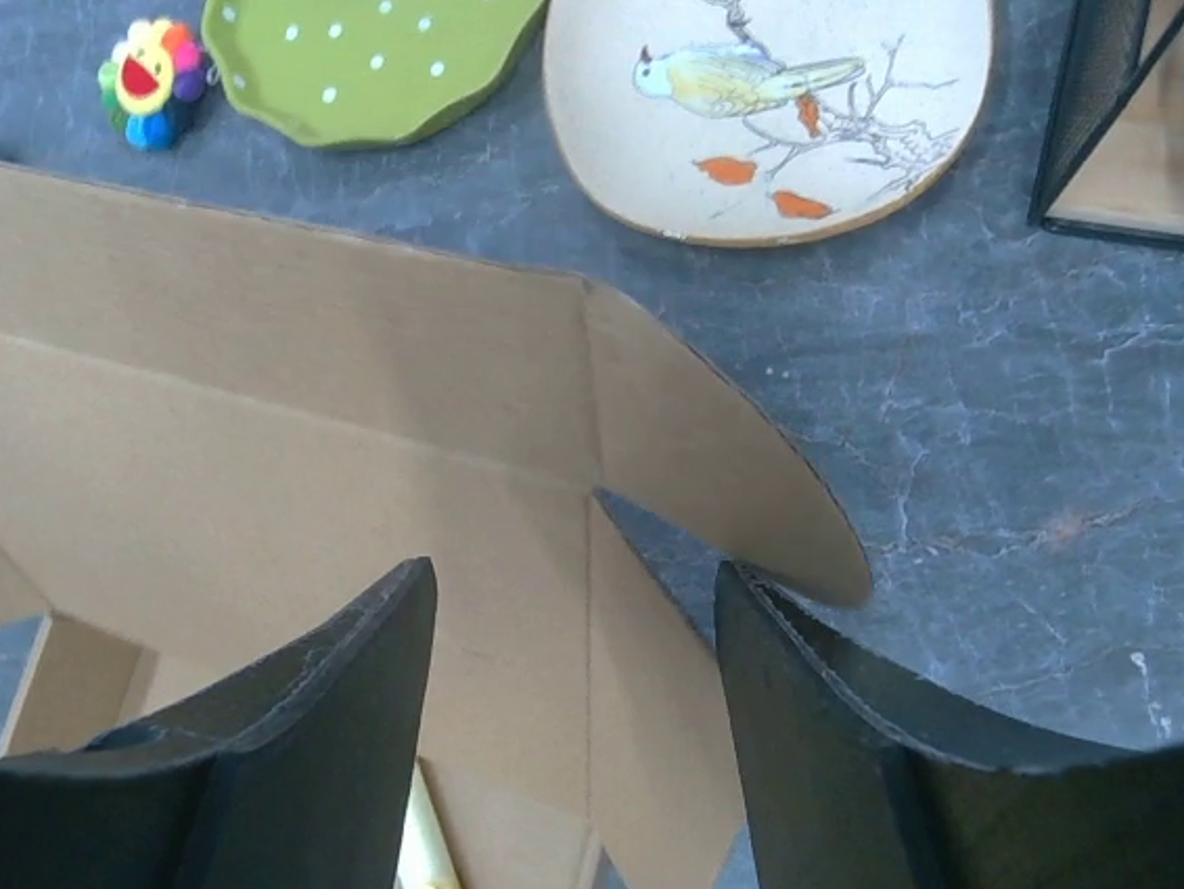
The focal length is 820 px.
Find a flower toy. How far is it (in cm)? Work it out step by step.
Location: (153, 76)
Opposite edges: (120, 131), (190, 30)
Apparent size = √((190 − 120)² + (131 − 30)²) = 123 px
Actual size ≈ 6.9 cm
Distance from the camera = focal length × actual size ÷ apparent size = 820 × 6.9 ÷ 123 = 46.0 cm
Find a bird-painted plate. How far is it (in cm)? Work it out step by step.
Location: (739, 101)
Opposite edges: (549, 103), (982, 103)
Apparent size = 982 − 549 = 433 px
Actual size ≈ 18.7 cm
Distance from the camera = focal length × actual size ÷ apparent size = 820 × 18.7 ÷ 433 = 35.4 cm
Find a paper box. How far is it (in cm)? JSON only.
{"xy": [199, 419], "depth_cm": 19.3}
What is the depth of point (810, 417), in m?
0.357
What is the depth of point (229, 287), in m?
0.152
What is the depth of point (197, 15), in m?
0.464
